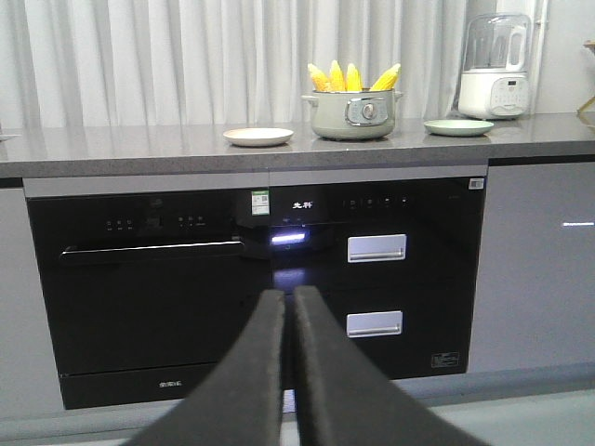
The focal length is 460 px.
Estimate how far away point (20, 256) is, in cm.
112.0
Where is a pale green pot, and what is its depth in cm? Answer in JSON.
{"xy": [353, 115], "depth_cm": 122.0}
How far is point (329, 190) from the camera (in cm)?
119.1
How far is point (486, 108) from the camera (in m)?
1.608
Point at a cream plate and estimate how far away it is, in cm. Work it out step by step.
Pixel: (257, 137)
Endpoints: (224, 137), (291, 137)
Size in the image = 291 − 224 = 67 px
Real size ≈ 17.9 cm
Depth = focal length × real size ÷ size in the image = 460 × 17.9 ÷ 67 = 122.9 cm
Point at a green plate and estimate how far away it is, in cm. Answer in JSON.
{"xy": [457, 126], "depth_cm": 140.8}
